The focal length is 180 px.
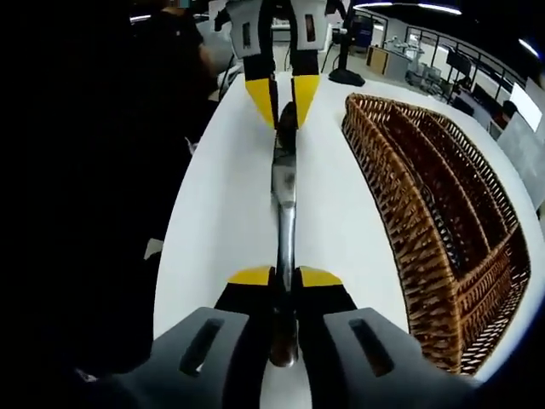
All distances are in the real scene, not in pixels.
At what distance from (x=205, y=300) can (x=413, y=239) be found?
164mm

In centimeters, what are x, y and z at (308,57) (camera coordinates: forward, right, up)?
(11.7, 2.2, 10.8)

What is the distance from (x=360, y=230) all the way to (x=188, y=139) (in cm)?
74.6

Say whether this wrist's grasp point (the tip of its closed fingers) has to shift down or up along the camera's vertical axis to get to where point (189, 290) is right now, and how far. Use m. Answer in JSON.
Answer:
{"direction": "down", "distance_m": 0.024}

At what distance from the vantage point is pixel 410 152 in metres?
0.196

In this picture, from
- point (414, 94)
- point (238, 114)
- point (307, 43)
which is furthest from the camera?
point (414, 94)

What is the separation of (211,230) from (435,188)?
0.244m

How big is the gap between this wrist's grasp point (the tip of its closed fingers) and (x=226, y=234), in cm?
6.2

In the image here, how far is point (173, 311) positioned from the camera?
0.098 meters

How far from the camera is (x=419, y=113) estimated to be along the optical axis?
0.741ft

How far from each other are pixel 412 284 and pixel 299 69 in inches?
7.65

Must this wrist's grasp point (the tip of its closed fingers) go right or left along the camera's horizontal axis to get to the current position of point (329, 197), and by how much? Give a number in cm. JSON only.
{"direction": "right", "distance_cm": 3.5}

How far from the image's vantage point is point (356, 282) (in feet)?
0.385

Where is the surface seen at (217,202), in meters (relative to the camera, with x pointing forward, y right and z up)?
(0.166, -0.061, -0.012)

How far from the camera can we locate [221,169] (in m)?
0.193

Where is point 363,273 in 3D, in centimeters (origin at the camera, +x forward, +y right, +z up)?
(12.1, 6.5, -6.6)

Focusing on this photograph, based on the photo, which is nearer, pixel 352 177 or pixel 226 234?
pixel 226 234

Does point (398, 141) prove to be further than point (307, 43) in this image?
Yes

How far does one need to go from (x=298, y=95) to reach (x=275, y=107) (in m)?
0.025

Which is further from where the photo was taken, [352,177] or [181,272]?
[352,177]

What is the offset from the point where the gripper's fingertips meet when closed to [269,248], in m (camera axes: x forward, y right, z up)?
(0.010, -0.021, 0.009)

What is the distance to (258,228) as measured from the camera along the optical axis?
0.149 meters

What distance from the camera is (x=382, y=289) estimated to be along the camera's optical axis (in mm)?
111

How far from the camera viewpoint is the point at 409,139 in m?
0.196

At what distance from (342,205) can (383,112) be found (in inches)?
7.32

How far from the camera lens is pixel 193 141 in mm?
678

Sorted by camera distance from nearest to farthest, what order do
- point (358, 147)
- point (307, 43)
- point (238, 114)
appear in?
point (307, 43) < point (358, 147) < point (238, 114)
